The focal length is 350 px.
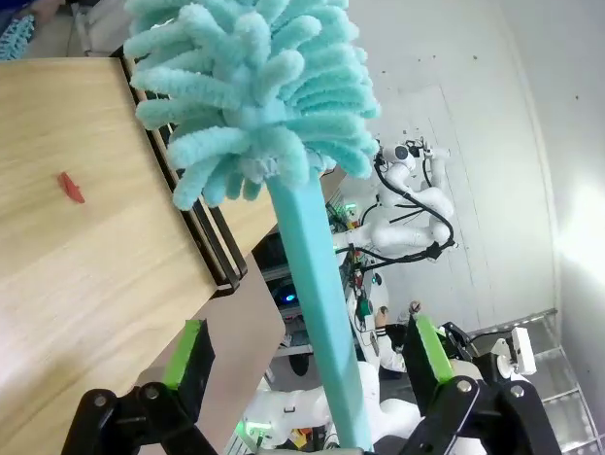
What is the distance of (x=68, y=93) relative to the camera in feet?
0.561

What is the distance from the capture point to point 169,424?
0.082m

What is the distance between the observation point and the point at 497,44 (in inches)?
97.45

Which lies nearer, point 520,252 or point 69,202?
point 69,202

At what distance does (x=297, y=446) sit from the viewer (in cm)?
102.4

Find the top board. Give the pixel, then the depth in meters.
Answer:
[70, 246], 0.155 meters

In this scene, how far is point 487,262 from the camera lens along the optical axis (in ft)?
10.675

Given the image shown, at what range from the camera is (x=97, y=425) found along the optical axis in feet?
0.246

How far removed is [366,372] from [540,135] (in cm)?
295.8

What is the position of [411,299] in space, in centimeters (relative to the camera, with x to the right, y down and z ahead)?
(117.5, 77.9, 363.6)

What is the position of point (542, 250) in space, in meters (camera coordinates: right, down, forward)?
(2.451, 0.225, 3.022)

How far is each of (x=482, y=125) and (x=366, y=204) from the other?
136.3cm

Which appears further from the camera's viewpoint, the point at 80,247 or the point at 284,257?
the point at 284,257

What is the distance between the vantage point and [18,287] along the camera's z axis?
0.121 meters

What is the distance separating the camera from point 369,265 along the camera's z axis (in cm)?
244.8

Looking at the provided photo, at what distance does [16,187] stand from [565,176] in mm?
3418

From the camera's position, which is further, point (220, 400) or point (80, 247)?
point (220, 400)
